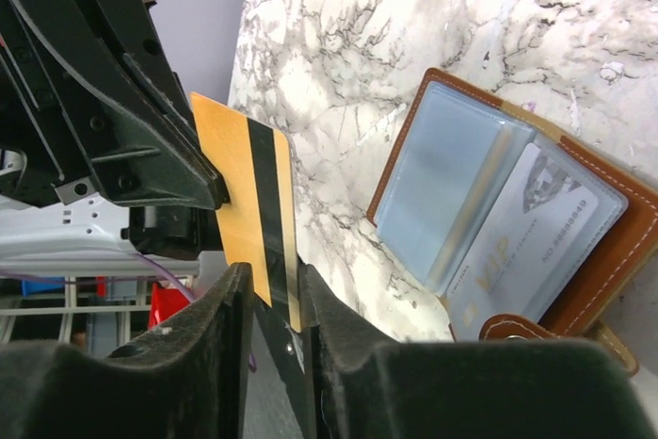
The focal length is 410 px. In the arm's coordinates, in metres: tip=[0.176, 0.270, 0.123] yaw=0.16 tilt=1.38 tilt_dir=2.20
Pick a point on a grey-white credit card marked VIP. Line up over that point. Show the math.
Grey-white credit card marked VIP: pixel (557, 209)
Going straight down, the gripper lands at: (474, 274)
Gap right in the picture ~ 0.049 m
Gap up in the picture ~ 0.019 m
Picture right, in the arm's axes = (cos(yaw), sin(yaw)) = (cos(0.16), sin(0.16)) = (0.987, 0.159)
Picture up, in the arm's axes = (-sin(yaw), cos(yaw)) = (-0.159, 0.987)
Move = gap right * picture right + gap up * picture up = 0.049 * (0.987, 0.159) + 0.019 * (-0.159, 0.987) = (0.045, 0.027) m
New position = tip + move = (0.176, 0.270) + (0.045, 0.027) = (0.221, 0.297) m
Distance to move = sqrt(0.045**2 + 0.027**2) = 0.052 m
Already lined up (within 0.02 m)? 0.052 >= 0.02, so no
